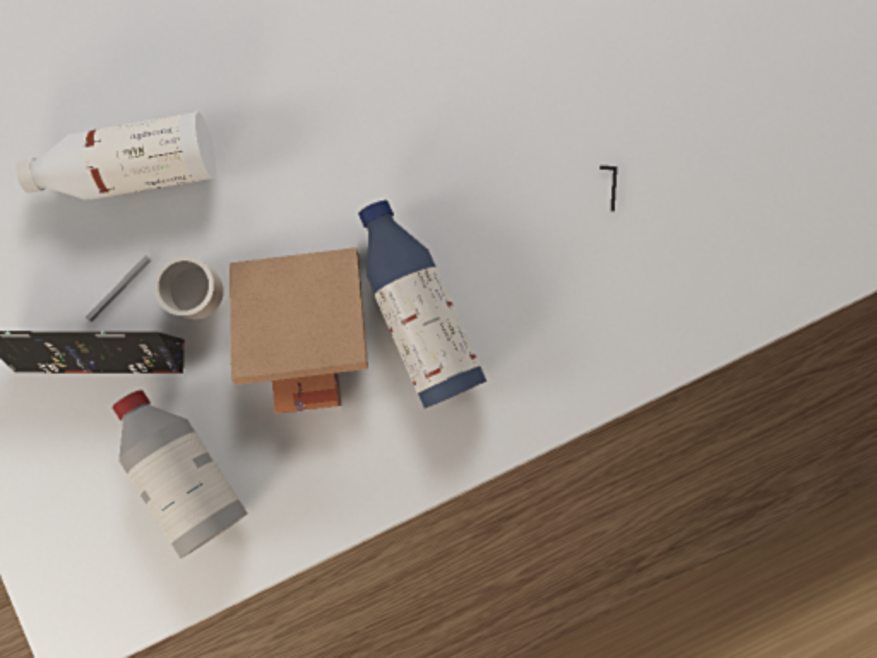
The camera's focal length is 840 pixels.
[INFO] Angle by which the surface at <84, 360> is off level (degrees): 67
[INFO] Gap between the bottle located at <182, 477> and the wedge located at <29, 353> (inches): 1
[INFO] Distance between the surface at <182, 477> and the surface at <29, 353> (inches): 7
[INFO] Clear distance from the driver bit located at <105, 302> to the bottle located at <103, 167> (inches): 2
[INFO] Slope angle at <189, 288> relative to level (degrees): 0
